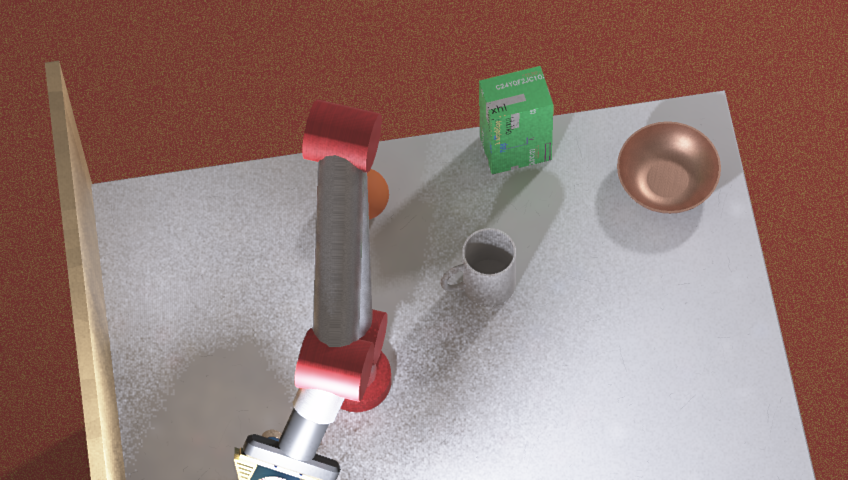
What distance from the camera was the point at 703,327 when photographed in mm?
4171

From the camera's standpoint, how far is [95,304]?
3999 mm

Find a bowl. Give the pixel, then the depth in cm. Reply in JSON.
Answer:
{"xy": [669, 167], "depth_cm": 428.5}

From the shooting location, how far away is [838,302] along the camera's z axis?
5.055m

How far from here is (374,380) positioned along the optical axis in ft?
13.474

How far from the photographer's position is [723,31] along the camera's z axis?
5.309 m

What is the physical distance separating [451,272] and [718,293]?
0.393m

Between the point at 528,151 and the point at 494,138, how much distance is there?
83mm

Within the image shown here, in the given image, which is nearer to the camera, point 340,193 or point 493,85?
point 340,193

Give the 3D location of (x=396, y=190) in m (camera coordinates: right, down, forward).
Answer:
(-0.041, -0.073, 4.283)

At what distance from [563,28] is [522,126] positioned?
3.815 ft

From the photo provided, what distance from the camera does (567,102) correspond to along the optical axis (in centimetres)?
524.9

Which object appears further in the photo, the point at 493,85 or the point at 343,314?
the point at 493,85

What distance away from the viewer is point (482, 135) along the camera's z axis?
428.5 centimetres

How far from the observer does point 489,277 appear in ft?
13.481

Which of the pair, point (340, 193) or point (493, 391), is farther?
point (493, 391)

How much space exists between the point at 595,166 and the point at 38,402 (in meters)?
1.225

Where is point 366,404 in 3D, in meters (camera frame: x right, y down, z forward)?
(-0.081, 0.232, 4.100)
